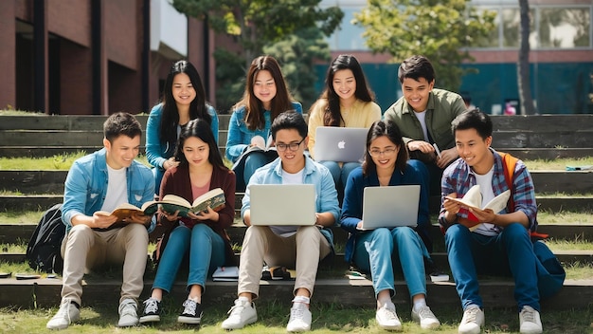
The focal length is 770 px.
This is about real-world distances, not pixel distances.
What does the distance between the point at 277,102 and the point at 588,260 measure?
249 centimetres

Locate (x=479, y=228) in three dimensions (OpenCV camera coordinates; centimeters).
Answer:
(111, 37, 467)

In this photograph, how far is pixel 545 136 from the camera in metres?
7.94

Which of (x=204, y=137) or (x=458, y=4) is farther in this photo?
(x=458, y=4)

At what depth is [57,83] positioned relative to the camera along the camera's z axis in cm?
1719

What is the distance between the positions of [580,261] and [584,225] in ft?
1.62

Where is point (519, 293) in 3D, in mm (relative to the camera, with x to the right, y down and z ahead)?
(1231, 698, 4258)

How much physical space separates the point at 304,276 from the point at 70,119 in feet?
17.6

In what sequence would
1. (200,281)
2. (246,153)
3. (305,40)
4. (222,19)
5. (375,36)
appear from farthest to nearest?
(305,40) → (375,36) → (222,19) → (246,153) → (200,281)

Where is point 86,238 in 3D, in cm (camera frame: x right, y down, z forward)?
(-124, 42, 455)

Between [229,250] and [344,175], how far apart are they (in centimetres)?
100

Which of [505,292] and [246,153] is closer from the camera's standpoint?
[505,292]

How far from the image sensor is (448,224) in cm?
462

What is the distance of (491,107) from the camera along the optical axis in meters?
30.2

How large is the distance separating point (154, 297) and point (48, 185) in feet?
8.23

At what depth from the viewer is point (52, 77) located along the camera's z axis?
17344 mm

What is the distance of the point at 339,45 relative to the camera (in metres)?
31.4

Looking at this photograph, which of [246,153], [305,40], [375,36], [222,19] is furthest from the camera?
[305,40]

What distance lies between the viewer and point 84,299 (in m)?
4.73

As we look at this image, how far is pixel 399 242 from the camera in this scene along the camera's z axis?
4.53m

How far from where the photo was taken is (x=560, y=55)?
30578mm

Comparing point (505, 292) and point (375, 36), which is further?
point (375, 36)

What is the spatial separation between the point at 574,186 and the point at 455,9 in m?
17.8
